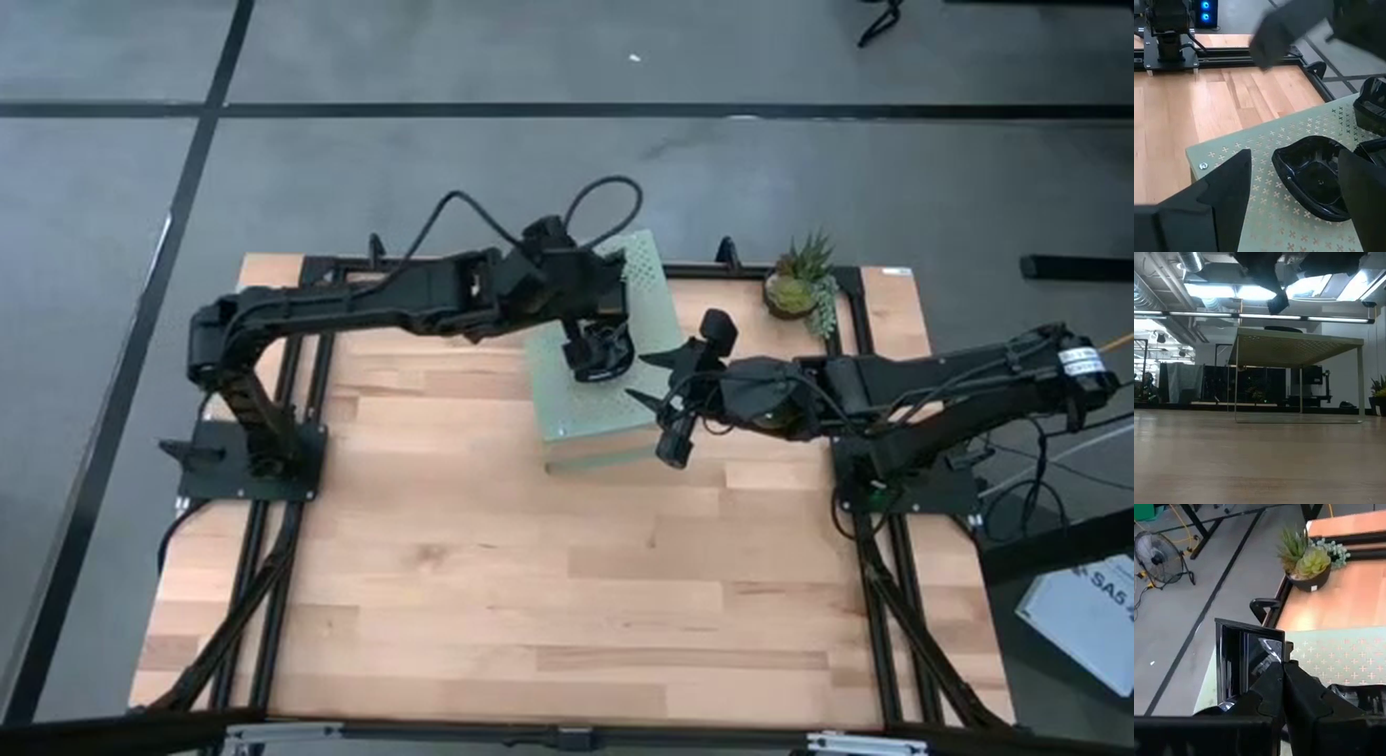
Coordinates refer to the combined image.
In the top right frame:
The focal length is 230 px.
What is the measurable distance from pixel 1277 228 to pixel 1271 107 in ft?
1.211

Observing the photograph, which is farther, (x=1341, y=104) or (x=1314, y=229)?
(x=1341, y=104)

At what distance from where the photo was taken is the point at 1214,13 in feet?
7.888

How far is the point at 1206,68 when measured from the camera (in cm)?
61.2

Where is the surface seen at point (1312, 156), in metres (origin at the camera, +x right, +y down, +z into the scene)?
(0.058, 0.034, 0.246)

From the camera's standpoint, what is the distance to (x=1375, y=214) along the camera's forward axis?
0.072 metres

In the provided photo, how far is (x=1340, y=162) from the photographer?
0.326ft

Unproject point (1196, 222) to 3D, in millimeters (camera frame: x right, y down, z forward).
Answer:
(-13, 20, 48)

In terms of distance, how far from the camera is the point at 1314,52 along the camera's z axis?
8.427 ft

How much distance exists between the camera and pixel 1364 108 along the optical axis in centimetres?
30.9

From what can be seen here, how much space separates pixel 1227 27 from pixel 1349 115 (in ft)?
8.339

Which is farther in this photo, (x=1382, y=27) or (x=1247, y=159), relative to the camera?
(x=1382, y=27)

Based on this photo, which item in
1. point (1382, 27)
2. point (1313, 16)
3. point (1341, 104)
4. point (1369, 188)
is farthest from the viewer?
point (1341, 104)

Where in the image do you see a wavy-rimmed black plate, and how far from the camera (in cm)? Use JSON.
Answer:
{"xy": [1317, 174], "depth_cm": 24.0}

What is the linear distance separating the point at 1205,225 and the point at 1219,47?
70.0 centimetres

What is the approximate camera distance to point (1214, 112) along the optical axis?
1.667 ft

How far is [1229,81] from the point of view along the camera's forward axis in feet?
1.941

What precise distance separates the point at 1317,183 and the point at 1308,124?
100 mm
